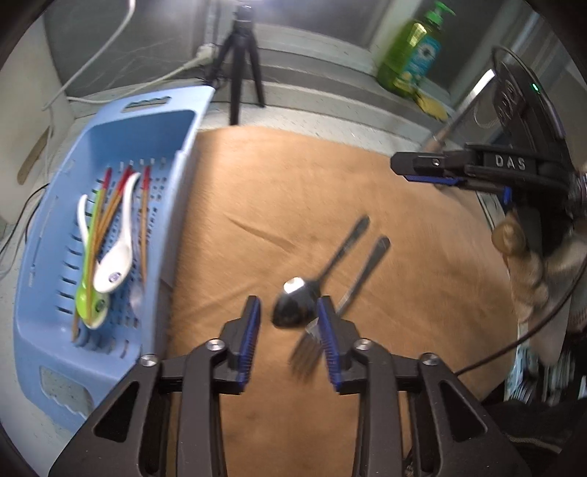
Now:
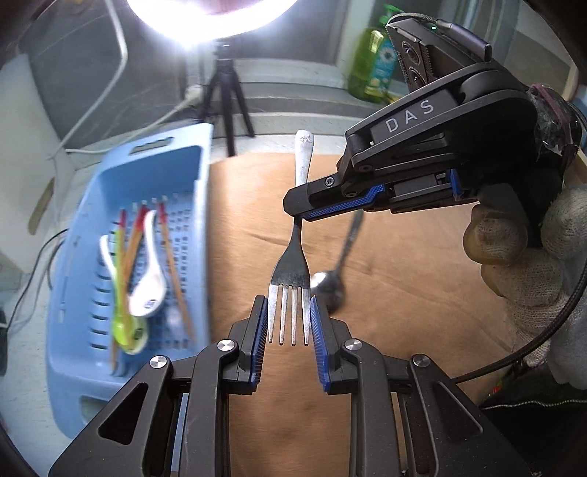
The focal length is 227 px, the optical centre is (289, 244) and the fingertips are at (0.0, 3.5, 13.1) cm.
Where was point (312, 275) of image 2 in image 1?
[289, 279]
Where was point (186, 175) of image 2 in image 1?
[175, 140]
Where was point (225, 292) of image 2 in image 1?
[189, 280]
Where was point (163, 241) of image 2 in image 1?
[140, 209]
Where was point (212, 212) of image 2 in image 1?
[195, 187]
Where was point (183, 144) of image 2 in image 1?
[177, 107]
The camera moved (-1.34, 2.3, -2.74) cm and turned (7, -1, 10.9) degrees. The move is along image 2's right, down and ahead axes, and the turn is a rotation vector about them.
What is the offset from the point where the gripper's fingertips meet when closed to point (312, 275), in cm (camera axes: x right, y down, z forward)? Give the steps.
In image 1: (289, 279)
Lens distortion: small
Without the rotation = (289, 279) rotated by (-7, 1, -10.9) degrees = (302, 307)
Parallax in y = 307 - 275 = 32 px
Pixels from centre = 307 - 244 = 63 px
Depth = (focal length * move down - pixels from centre * move ahead) / parallax = (227 * 2.3 - 63 * (-2.74)) / 32 = (522.1 - (-172.62)) / 32 = 694.72 / 32 = 21.7 cm
Right of the camera = (x - centre x) * depth / focal length = (312 - 289) * 21.7 / 227 = 2.2 cm
Down from the camera = (y - centre y) * depth / focal length = (275 - 244) * 21.7 / 227 = 3.0 cm
From the fingertips = (right, down, depth) - fingertips = (2.2, 3.0, 21.7) - (0.0, 3.5, 13.1) = (2.2, -0.5, 8.6) cm
Would closing now pinch that exact spot? no
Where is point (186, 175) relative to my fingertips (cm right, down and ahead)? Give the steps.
In image 1: (175, 140)
Lens distortion: too large to triangulate
Depth: about 27.3 cm
Right of the camera: about -13.9 cm
Down from the camera: about -9.3 cm
From the fingertips = (right, down, depth) - fingertips = (-13.9, -9.3, 27.3) - (0.0, 3.5, 13.1) = (-13.9, -12.8, 14.2) cm
Would closing now pinch that exact spot? no
